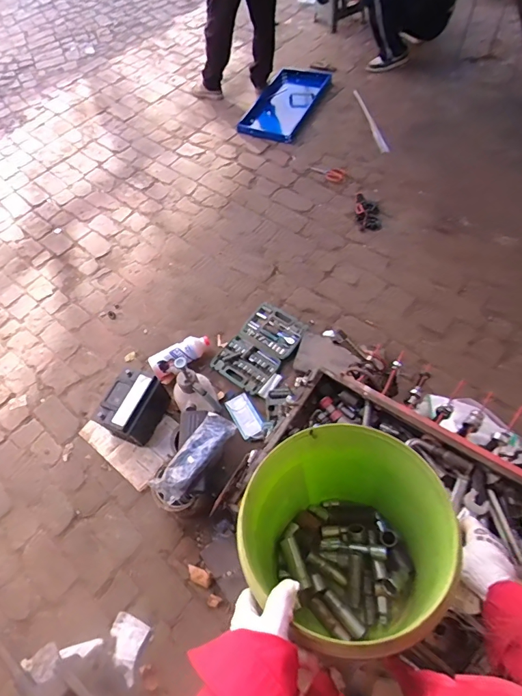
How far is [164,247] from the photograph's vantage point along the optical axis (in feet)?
6.49

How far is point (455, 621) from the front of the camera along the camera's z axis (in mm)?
700

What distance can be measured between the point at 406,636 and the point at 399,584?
24.4 cm

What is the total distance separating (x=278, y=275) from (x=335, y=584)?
1329 mm

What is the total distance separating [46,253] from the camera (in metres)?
2.01

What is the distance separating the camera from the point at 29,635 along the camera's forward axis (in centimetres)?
122.7

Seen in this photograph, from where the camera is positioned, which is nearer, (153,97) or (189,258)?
(189,258)

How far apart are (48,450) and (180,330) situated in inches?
27.17

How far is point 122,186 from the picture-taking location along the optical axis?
2.11 metres

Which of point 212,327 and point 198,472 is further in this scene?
point 212,327

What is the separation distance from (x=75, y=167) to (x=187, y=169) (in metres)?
0.61

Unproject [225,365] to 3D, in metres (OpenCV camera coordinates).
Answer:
(-0.141, 0.070, 1.682)

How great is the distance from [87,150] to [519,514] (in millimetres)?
2421

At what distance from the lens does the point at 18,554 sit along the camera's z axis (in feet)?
4.72

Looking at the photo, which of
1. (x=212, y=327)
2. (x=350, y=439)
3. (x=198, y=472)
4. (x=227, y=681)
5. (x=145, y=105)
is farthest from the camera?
(x=145, y=105)

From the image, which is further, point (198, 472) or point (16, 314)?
point (16, 314)

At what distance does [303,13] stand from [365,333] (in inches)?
69.56

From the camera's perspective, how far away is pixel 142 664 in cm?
123.8

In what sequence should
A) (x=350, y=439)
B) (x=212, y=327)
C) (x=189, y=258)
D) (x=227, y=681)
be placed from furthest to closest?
(x=189, y=258) > (x=212, y=327) > (x=350, y=439) > (x=227, y=681)

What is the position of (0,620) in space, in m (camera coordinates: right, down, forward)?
(-0.789, 0.824, 1.272)

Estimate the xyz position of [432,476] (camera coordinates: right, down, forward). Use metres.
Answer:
(0.222, 0.166, 0.543)

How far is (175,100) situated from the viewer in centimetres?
229.7

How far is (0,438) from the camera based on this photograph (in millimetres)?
1632
